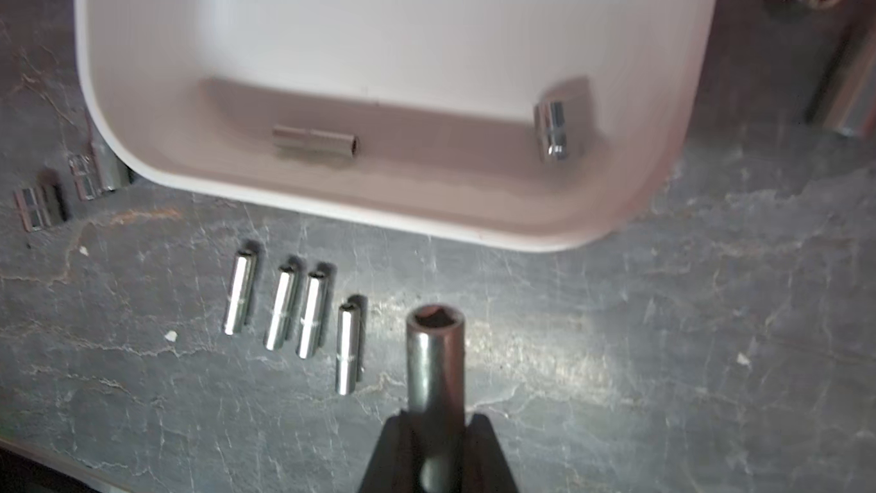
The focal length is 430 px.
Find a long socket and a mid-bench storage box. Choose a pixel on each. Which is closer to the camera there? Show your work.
Long socket: at (432, 353), depth ≈ 8.6 cm
Mid-bench storage box: at (83, 39), depth ≈ 18.5 cm
Comparison: 8.6 < 18.5
Closer: long socket
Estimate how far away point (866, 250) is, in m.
0.19
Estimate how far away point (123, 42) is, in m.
0.20
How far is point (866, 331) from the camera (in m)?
0.20
